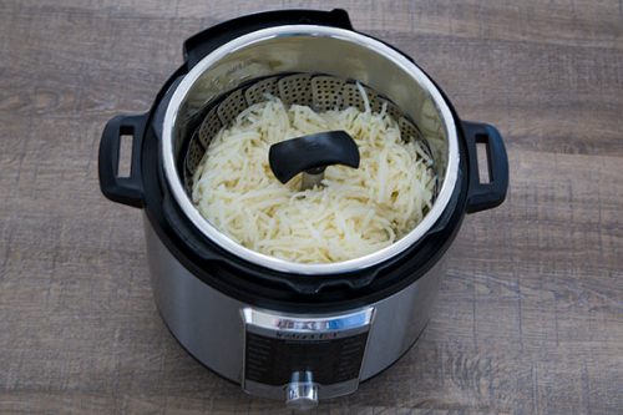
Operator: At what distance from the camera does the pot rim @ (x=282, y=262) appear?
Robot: 1.12 m.
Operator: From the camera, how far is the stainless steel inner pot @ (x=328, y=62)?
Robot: 1.27 m.
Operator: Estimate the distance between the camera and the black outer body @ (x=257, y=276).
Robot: 1.13 m.
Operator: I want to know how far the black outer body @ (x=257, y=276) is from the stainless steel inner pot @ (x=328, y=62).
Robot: 0.23 m.
